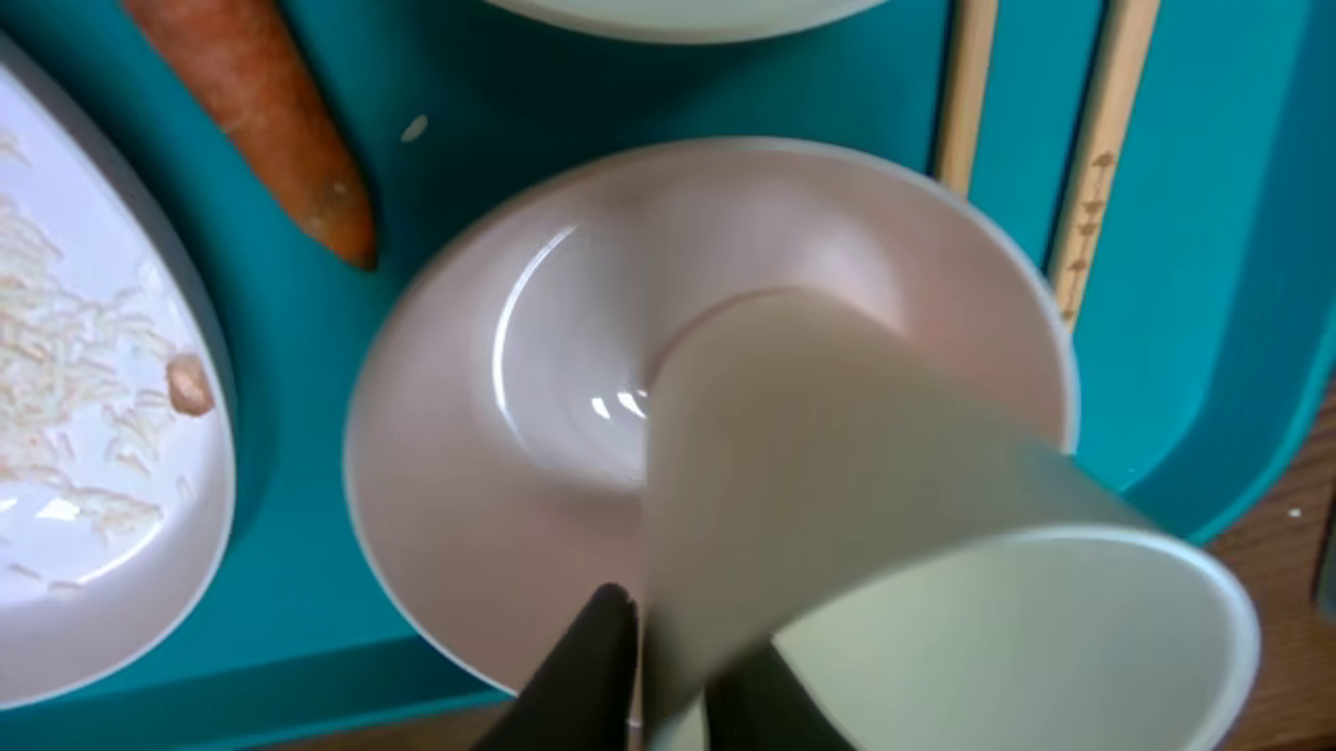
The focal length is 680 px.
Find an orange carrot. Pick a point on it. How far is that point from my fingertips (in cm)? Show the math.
Where the fingertips would meet: at (663, 617), depth ≈ 9.5 cm
Orange carrot: at (224, 42), depth ≈ 9.9 cm
Forward = object depth - fingertip depth = 9.9 - 9.5 = 0.4 cm
Right of the fingertips ≈ -6.5 cm
Down from the fingertips ≈ -8.3 cm
Straight-line distance = √(forward² + right² + down²) = √(0.4² + (-6.5)² + (-8.3)²) = 10.5 cm
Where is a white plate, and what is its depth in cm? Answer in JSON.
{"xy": [109, 570], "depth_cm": 16.4}
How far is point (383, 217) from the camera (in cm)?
13.2
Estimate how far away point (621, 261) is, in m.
0.129
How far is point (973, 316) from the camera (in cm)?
12.5
